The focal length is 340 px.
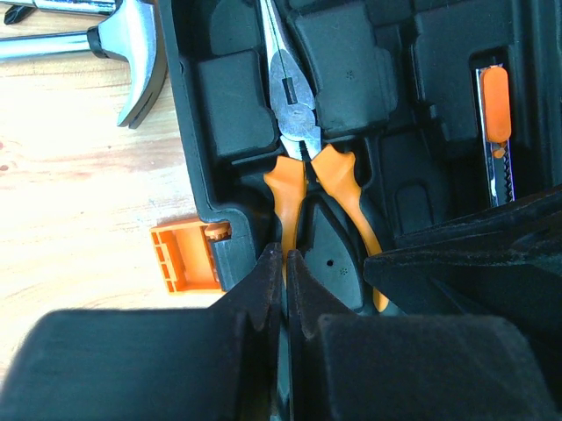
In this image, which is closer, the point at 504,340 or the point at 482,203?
the point at 504,340

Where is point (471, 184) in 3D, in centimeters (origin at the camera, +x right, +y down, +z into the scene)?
(8.8, -1.4, 16.1)

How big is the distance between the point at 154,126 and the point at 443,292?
14.4 cm

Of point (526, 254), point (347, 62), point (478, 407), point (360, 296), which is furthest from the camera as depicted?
point (360, 296)

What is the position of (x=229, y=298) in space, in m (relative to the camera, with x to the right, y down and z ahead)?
(-0.015, 0.022, 0.089)

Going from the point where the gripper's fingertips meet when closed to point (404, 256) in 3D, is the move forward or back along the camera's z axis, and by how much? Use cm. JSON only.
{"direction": "back", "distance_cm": 3.7}

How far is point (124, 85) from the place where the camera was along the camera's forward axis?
0.530ft

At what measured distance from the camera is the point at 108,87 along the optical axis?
0.162m

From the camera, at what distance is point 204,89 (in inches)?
5.47

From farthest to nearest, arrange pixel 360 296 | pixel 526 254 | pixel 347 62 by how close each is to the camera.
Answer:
pixel 360 296 → pixel 347 62 → pixel 526 254

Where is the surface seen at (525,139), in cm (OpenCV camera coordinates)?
(10.4, -3.3, 14.7)

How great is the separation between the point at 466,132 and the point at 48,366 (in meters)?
0.155

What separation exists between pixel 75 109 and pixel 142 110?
0.118 feet

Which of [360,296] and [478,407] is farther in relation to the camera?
[360,296]

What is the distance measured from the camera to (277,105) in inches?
5.48

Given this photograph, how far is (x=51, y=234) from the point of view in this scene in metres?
0.176

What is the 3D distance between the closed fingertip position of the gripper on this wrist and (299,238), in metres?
0.011

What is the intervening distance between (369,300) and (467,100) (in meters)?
0.095

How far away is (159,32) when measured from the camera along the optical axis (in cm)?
14.5

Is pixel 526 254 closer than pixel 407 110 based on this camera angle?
Yes

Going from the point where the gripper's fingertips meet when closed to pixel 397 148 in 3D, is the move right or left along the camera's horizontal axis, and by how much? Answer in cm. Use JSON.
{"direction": "right", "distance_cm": 5.2}

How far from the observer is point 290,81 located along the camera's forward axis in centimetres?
13.8

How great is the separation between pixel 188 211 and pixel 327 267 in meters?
0.075

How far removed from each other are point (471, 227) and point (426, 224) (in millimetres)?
53

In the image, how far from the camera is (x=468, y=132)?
0.465 feet

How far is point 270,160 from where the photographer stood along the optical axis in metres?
0.149

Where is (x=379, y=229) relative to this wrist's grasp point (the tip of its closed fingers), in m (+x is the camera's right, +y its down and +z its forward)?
(0.041, -0.012, 0.000)
